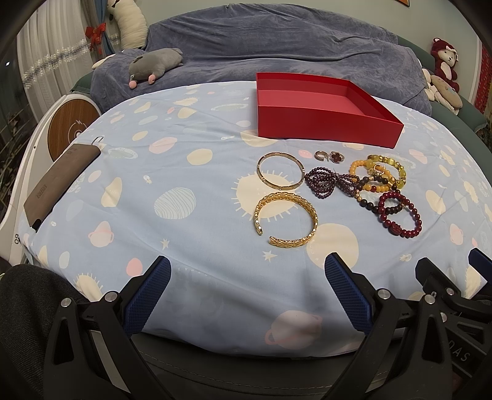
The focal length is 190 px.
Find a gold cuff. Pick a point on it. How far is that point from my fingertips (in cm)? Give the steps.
Where the fingertips would meet: at (246, 249), depth ≈ 13.1 cm
Gold cuff: at (275, 153), depth ≈ 23.5 cm
Forward = object depth - fingertip depth = 23.5 - 13.1 = 10.4 cm
Right of the fingertips ≈ 3.8 cm
Down from the fingertips ≈ -9.4 cm
Total distance = sqrt(forward^2 + right^2 + down^2) = sqrt(10.4^2 + 3.8^2 + (-9.4)^2) = 14.5 cm
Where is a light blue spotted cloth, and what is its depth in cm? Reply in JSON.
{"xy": [173, 185], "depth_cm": 21.0}
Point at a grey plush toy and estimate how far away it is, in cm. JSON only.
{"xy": [151, 66], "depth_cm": 79.2}
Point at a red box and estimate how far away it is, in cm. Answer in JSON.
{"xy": [308, 115], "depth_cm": 23.0}
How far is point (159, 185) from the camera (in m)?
0.211
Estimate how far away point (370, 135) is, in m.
0.234
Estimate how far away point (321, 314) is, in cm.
11.4
